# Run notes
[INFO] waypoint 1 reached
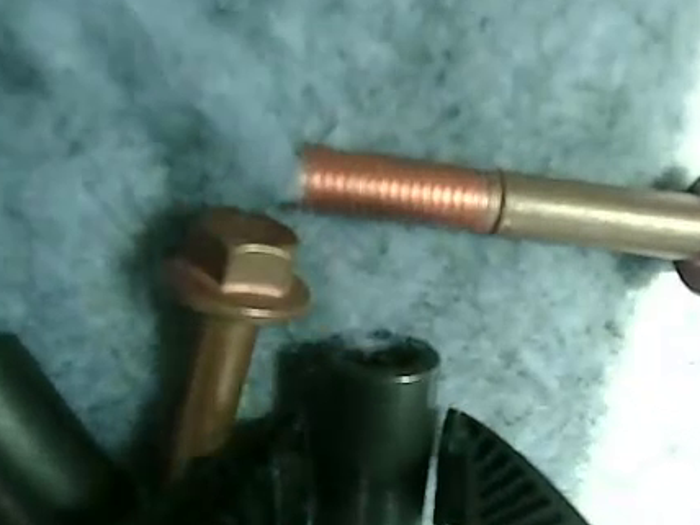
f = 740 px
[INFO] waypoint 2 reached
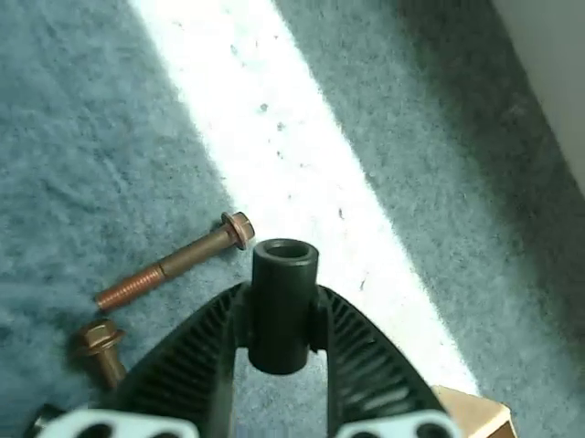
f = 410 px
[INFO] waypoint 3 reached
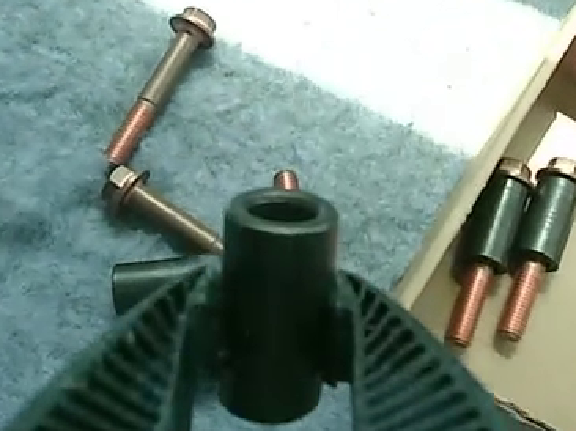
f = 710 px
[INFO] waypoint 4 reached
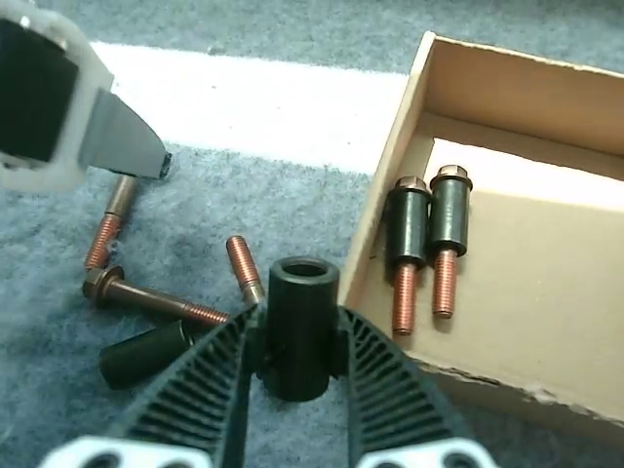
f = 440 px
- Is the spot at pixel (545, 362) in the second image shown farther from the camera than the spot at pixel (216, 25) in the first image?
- Yep
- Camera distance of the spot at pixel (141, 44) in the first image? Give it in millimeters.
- ~95mm
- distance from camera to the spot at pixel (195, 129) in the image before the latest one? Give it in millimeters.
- ~288mm
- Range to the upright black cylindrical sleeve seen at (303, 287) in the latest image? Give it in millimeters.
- ~107mm
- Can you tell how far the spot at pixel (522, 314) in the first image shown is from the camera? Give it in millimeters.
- ~121mm
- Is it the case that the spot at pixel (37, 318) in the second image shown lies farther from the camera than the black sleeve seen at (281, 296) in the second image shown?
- Yep
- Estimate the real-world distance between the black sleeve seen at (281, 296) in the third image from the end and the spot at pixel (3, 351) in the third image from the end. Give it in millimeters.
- ~127mm
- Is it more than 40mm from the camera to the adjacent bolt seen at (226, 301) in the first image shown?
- Yep
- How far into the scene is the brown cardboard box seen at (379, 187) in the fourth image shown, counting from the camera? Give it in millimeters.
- ~170mm
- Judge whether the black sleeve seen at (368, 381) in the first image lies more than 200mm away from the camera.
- Nope
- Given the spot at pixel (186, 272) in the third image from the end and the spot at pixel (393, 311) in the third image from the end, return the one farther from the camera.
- The spot at pixel (393, 311) in the third image from the end
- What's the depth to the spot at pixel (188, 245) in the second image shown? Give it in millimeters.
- ~190mm
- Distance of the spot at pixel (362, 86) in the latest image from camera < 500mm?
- Yep
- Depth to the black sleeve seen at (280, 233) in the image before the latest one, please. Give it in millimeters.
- ~108mm
